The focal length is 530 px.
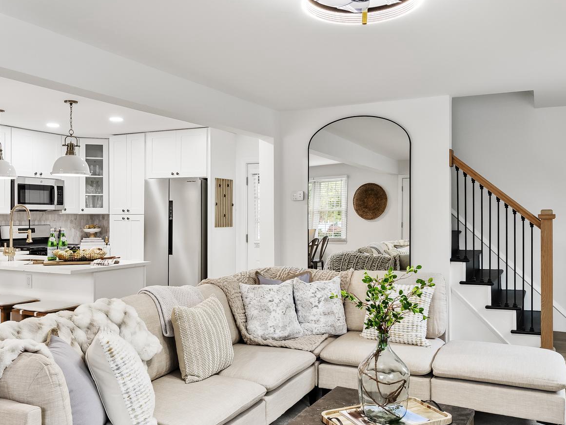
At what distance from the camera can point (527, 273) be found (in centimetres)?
548

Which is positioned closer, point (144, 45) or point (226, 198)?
point (144, 45)

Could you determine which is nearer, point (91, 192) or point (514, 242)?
point (514, 242)

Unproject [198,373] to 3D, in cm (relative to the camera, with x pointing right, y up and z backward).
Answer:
(-47, -89, -294)

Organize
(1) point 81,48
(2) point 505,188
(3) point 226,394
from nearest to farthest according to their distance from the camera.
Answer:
(3) point 226,394 → (1) point 81,48 → (2) point 505,188

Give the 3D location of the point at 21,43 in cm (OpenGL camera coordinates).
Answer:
(-145, 93, -292)

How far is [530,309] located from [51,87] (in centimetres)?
476

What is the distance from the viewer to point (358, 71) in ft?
13.1

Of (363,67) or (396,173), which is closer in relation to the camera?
(363,67)

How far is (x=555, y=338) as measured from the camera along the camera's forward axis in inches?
200

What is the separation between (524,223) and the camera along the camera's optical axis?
5.18m

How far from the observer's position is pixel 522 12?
2.80 metres

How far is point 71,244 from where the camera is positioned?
298 inches

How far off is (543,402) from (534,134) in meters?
3.22

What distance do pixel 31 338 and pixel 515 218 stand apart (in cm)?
453

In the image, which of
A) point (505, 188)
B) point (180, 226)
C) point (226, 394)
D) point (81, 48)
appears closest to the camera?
point (226, 394)

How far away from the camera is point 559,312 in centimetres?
543

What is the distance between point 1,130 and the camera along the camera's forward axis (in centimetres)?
644

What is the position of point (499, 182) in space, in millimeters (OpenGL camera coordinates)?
(2282, 319, -5682)

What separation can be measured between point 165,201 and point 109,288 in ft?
7.65

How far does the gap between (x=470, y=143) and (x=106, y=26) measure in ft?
13.5

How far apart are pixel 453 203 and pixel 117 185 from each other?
442cm

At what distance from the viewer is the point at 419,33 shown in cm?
313
